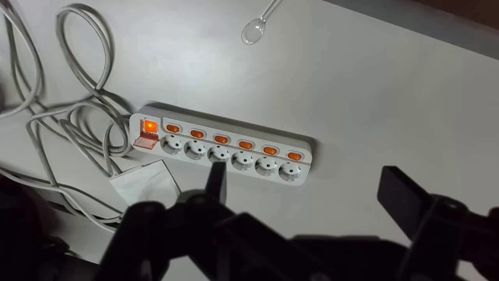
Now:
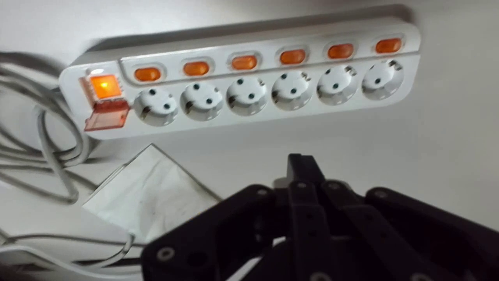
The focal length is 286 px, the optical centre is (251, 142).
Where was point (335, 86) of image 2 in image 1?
[268, 165]
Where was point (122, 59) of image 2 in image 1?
[163, 117]
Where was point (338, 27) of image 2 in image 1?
[274, 137]
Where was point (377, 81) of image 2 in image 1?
[291, 171]
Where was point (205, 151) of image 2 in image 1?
[190, 174]
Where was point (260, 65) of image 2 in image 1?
[228, 143]
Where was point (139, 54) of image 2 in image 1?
[172, 118]
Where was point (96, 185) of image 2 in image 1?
[121, 171]
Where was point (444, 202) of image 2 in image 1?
hidden
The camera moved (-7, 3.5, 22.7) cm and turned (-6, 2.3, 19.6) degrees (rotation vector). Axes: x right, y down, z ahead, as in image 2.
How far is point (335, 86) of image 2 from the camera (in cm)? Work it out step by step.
Match in image 1: (268, 165)
Lens distortion: small
With the camera's turn undone = (268, 165) rotated by (6, -2.3, -19.6) degrees = (258, 130)
Parallax in x = 258 - 335 = -77 px
Pixels from centre = 258 - 251 = 7 px
Depth = (focal length * move right - pixels from centre * move ahead) / parallax = (286 * (-7) - 7 * 22.7) / (-77) = (-2002 - 158.9) / (-77) = -2160.9 / (-77) = 28.1 cm
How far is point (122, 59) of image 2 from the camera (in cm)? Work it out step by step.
Match in image 1: (163, 117)
Lens distortion: small
With the camera's turn undone = (163, 117) rotated by (6, -2.3, -19.6) degrees = (141, 120)
Parallax in y = 120 - 59 = 61 px
Pixels from centre = 120 - 142 = -22 px
Depth = (focal length * move down - pixels from centre * move ahead) / parallax = (286 * 3.5 - (-22) * 22.7) / 61 = (1001 - (-499.4)) / 61 = 1500.4 / 61 = 24.6 cm
